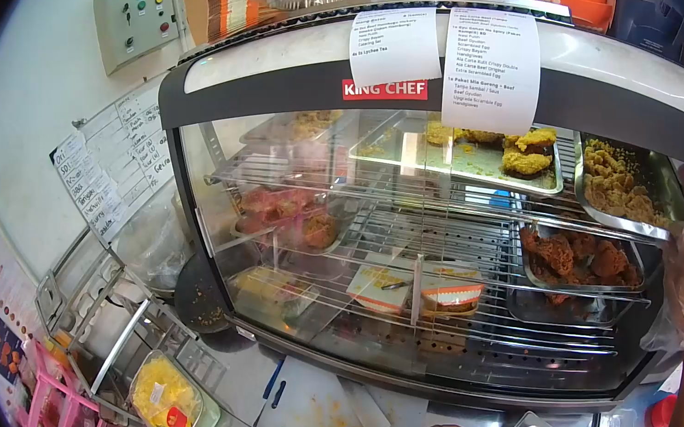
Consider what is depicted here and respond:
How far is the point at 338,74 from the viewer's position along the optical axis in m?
0.247

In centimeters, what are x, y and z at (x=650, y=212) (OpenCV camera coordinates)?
(37.6, -0.5, 18.8)

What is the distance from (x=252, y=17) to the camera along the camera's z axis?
275mm

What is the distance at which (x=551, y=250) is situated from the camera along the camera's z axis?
0.342 metres

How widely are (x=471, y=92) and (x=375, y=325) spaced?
49.1 centimetres

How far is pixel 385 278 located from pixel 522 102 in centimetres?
39.9

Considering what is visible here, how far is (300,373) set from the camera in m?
0.578

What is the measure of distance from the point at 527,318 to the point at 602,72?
45.1 centimetres

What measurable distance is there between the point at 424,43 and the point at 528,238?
1.100 feet

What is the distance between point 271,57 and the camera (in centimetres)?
27.6

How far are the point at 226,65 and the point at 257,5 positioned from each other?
8.6 cm

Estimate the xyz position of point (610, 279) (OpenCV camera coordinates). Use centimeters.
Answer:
(42.3, 10.7, 28.8)

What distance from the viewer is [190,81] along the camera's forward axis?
348 millimetres

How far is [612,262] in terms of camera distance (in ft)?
0.945

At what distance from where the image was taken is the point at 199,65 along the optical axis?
34.2 cm

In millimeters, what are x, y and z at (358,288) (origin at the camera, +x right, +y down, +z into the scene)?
(28, 135, 499)

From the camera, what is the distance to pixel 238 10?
0.267 meters
